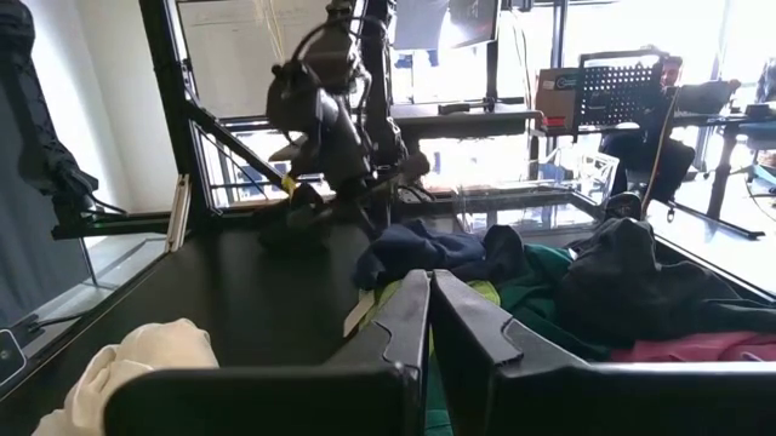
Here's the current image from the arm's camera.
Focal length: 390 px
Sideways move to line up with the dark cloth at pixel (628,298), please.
0.181 m to the right
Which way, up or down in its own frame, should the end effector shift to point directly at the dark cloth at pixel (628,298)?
down
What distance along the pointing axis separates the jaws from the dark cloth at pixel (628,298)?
0.183 m
